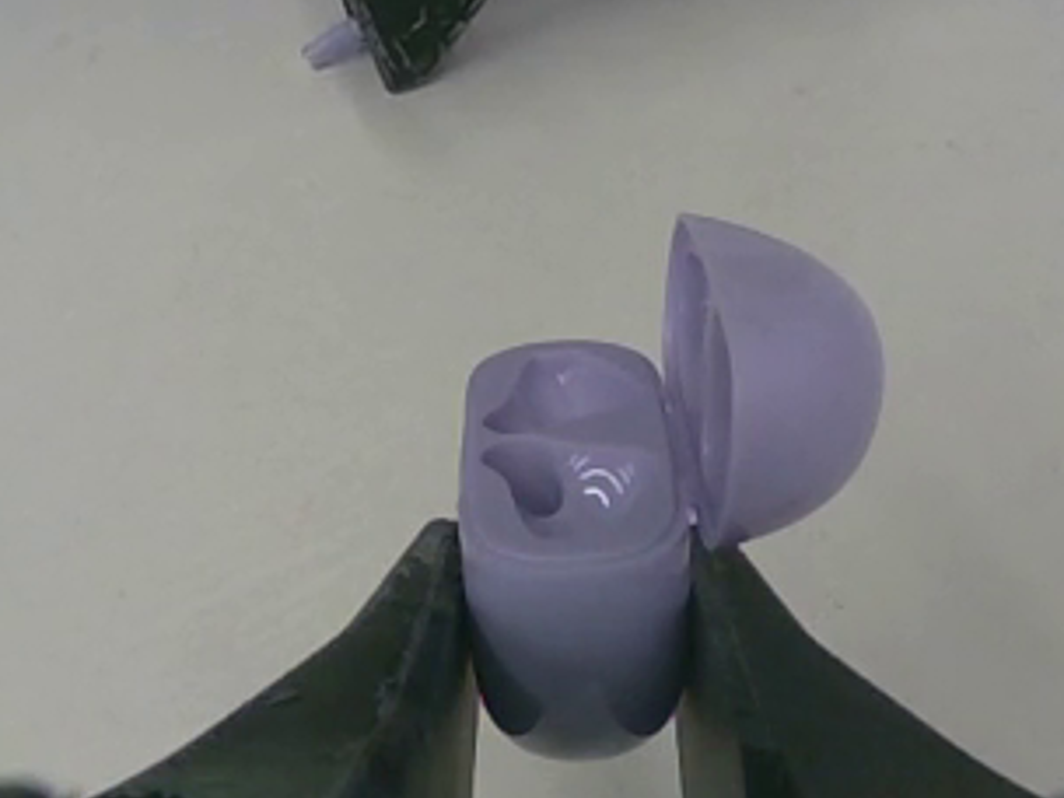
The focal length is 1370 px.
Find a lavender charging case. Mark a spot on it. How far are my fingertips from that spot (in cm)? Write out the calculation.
Where the fingertips would meet: pixel (583, 556), depth ~ 14.9 cm
Lavender charging case: pixel (603, 456), depth ~ 12.4 cm
Ahead = object depth - fingertip depth = 12.4 - 14.9 = -2.5 cm
Right of the fingertips ~ 0.2 cm
Down from the fingertips ~ -1.2 cm
Distance = sqrt(ahead**2 + right**2 + down**2) = sqrt((-2.5)**2 + 0.2**2 + (-1.2)**2) = 2.8 cm
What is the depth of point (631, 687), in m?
0.121
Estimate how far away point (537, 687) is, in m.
0.120
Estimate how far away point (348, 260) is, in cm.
32.6
